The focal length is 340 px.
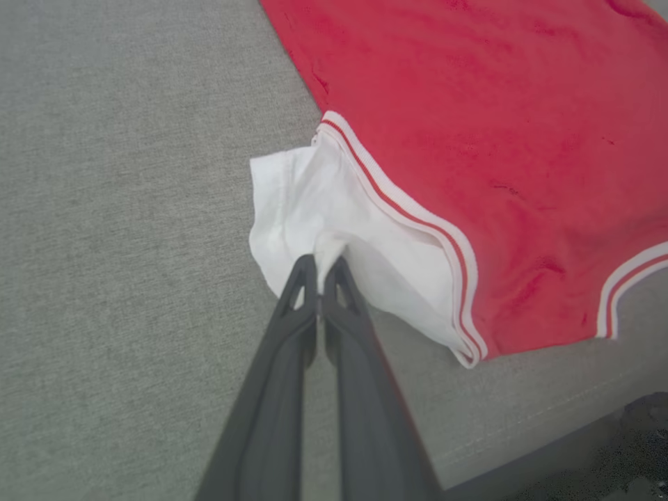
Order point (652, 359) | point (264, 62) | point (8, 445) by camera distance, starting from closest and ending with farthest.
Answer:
point (8, 445), point (652, 359), point (264, 62)

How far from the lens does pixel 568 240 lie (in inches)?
7.21

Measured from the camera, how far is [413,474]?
0.052m

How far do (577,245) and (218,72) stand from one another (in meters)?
0.242

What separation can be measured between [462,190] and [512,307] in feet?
0.227

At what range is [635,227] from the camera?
7.73 inches

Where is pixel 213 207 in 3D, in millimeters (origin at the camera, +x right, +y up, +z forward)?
(-66, 24, 182)

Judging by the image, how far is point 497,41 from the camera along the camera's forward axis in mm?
249

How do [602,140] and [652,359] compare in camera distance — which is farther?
[602,140]

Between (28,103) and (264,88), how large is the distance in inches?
5.75

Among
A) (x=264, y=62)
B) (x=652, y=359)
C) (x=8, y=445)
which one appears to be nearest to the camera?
(x=8, y=445)

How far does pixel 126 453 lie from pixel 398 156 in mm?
201

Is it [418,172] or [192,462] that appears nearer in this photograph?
[192,462]

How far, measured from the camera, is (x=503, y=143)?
0.701ft

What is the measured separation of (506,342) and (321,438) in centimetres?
10.2

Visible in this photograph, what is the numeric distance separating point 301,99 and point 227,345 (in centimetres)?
15.4

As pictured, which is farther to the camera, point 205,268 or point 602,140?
point 602,140

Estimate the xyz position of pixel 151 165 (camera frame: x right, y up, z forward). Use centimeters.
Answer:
(-10.3, 4.8, 18.6)

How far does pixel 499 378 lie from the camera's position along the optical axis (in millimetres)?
174

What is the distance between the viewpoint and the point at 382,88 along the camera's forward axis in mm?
224

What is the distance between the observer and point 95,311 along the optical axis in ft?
0.523

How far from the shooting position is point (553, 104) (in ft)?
0.763

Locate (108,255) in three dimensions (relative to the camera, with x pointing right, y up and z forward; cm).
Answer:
(-11.4, -0.2, 16.8)
